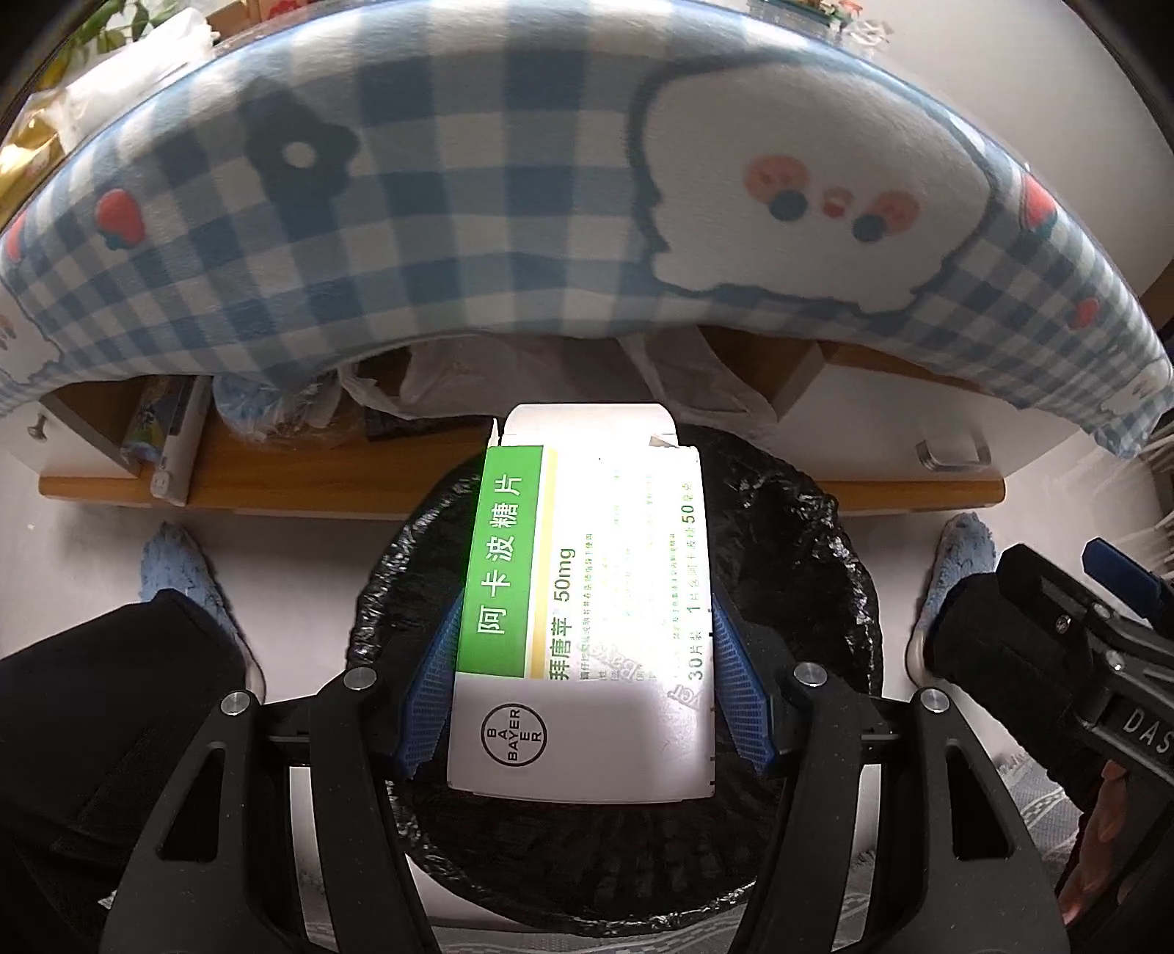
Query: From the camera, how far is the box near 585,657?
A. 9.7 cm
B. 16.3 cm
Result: A
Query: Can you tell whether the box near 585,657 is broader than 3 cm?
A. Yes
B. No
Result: A
